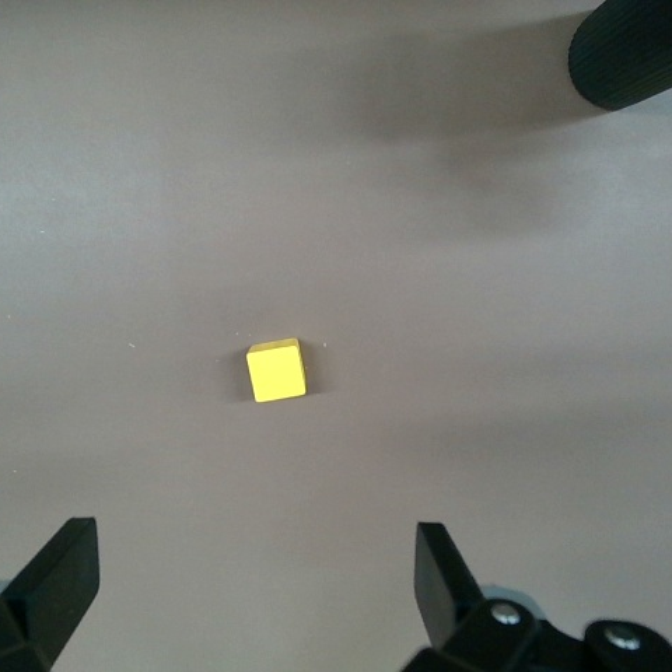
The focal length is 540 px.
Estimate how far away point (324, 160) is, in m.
0.533
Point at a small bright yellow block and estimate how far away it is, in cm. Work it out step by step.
Pixel: (273, 363)
Edge pixels: (251, 375), (303, 365)
Apparent size = sqrt((303 - 251)^2 + (375 - 365)^2) = 53 px
True size ≈ 5.1 cm
Distance = focal length * true size / apparent size = 540 * 5.1 / 53 = 52.0 cm
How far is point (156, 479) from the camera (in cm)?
59.0
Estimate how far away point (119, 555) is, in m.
0.606
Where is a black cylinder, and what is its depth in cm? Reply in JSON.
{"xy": [634, 49], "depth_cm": 42.1}
